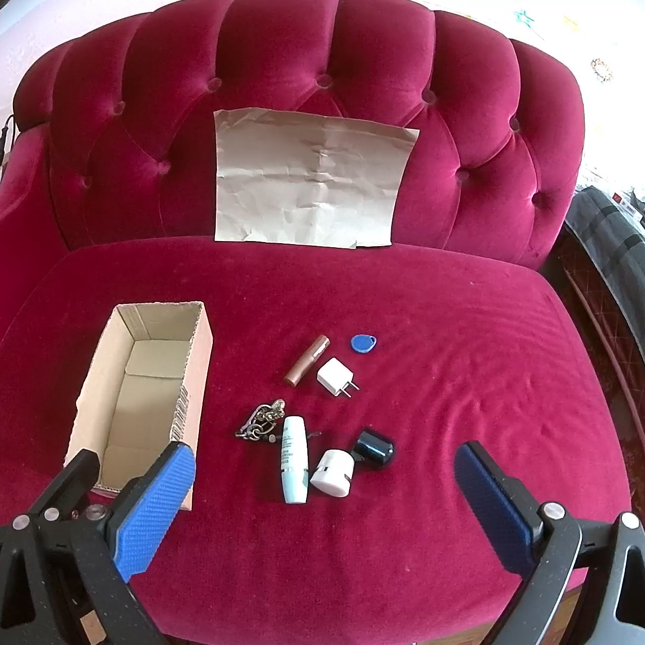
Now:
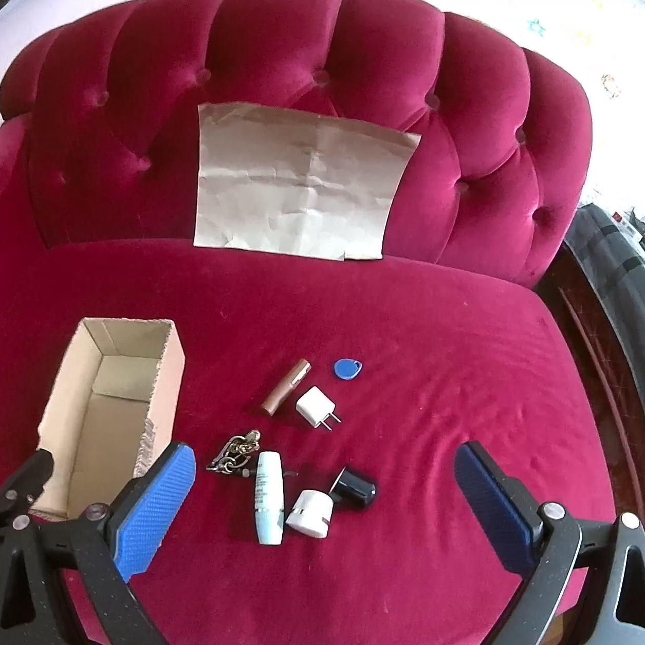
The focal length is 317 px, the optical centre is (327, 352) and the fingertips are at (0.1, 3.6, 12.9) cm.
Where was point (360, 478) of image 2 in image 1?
[379, 439]
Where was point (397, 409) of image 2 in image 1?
[412, 378]
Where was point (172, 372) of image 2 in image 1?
[202, 350]
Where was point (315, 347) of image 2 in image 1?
[333, 324]
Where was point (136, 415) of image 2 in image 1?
[169, 391]
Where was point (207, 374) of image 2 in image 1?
[233, 352]
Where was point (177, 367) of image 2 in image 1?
[206, 346]
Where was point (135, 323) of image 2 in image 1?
[167, 306]
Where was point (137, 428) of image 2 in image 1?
[171, 403]
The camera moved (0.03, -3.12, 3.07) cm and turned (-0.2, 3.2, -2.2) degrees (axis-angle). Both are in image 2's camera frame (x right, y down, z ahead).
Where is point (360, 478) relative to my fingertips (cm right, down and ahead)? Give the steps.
In image 1: (379, 439)
Lens distortion: too large to triangulate
Depth by eye ≈ 27.2 cm
Right of the camera ≈ 3.0 cm
Down from the camera ≈ 11.5 cm
From the fingertips = (right, down, depth) − fingertips = (3.0, 11.5, 27.2) − (0.1, 3.6, 12.9) = (2.9, 7.9, 14.3) cm
Between the fingers? no
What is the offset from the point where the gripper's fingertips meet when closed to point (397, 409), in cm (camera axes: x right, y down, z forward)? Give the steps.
In image 1: (412, 378)
Lens distortion: small
Corrected for the turn = (412, 378) rotated by (0.2, -3.2, 2.2) degrees = (392, 379)
Shift in y = 379 − 409 = -30 px
Pixels from centre = 379 − 352 = 27 px
Depth = (focal length × move down − pixels from centre × move ahead) ÷ shift = (317 × (-3.12) − 27 × 3.07) ÷ (-30) = (-989.04 − 82.89) ÷ (-30) = -1071.93 ÷ (-30) = 35.7 cm
Right of the camera ≈ 8.1 cm
Down from the camera ≈ 6.7 cm
From the fingertips = (right, down, depth) − fingertips = (8.1, 6.7, 35.7) − (0.1, 3.6, 12.9) = (8.0, 3.1, 22.8) cm
Between the fingers? no
